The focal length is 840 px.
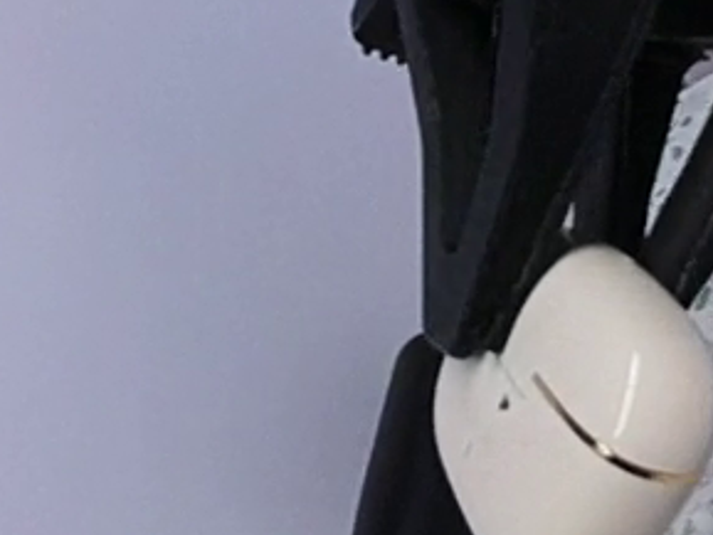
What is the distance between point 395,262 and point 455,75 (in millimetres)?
567

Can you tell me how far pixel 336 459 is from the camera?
2.136 feet

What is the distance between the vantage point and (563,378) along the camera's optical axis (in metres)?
0.102

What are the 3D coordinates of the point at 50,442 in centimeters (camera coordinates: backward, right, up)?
(-58.8, -22.6, -13.1)

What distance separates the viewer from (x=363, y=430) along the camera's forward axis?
66.3 centimetres

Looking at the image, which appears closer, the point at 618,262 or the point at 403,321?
the point at 618,262

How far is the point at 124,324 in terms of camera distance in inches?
24.50

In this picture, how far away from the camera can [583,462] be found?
0.315ft

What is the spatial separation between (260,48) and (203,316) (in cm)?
23.5

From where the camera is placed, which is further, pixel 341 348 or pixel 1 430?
pixel 341 348

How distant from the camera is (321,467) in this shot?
0.646 m

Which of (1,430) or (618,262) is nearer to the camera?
(618,262)

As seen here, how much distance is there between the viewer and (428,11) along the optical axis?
13.4 cm

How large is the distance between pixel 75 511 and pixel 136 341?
5.41 inches

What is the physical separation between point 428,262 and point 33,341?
21.10 inches

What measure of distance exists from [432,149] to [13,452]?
1.781ft

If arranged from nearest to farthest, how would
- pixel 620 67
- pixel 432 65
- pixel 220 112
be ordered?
pixel 620 67
pixel 432 65
pixel 220 112

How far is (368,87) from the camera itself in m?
0.723

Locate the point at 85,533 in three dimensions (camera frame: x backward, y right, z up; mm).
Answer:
(-582, -200, -199)

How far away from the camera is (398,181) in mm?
713

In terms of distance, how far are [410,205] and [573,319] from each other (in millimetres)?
611

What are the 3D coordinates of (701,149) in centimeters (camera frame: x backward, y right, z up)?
(-11.4, 5.0, 1.7)

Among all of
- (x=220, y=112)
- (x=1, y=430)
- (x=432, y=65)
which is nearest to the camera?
(x=432, y=65)
